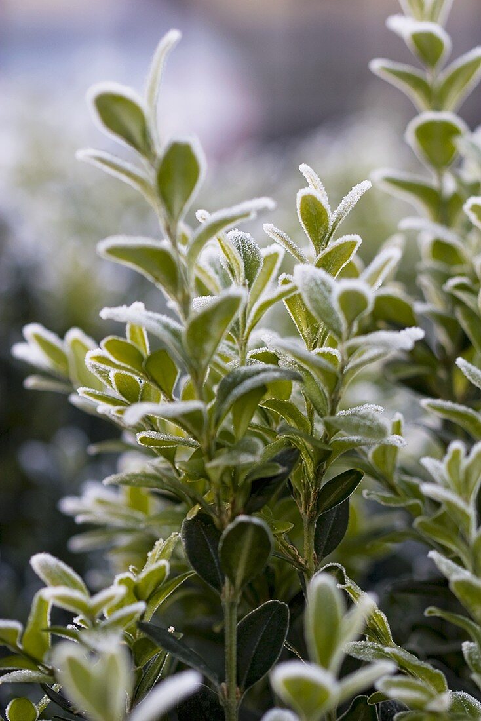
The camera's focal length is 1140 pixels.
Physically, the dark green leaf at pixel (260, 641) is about 0.02 metres in length.
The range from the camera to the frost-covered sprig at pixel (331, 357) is 0.25 metres.
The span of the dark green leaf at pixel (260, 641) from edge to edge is 0.01 metres.
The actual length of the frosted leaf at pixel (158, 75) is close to 0.02 metres.
